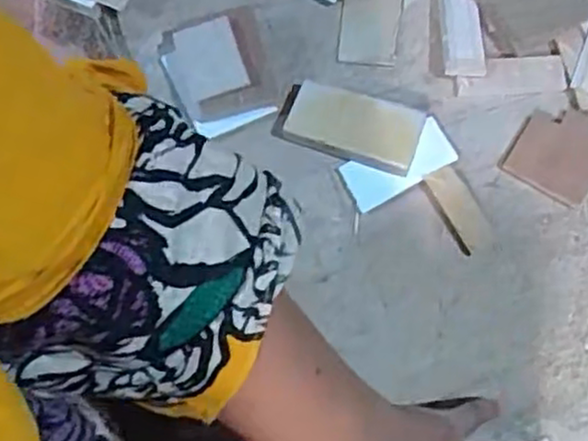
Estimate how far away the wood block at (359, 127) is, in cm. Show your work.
Opposite edges: (282, 107), (417, 146)
Real span ≈ 11.3 cm
Apparent span = √((417 - 282)² + (146 - 107)²) = 141 px
Focal length ≈ 710 px
Depth = focal length · real span / apparent span = 710 · 11.3 / 141 = 56.9 cm
